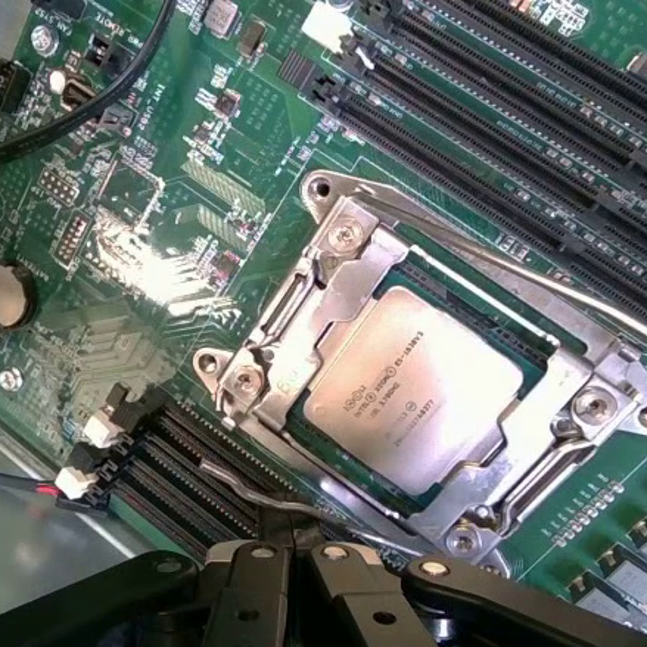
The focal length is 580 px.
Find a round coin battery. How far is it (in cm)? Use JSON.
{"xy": [2, 295], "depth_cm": 17.8}
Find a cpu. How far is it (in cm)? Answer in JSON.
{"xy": [413, 407], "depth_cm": 14.2}
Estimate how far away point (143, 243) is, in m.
0.164
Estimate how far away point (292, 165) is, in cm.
14.6
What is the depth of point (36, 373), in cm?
18.6
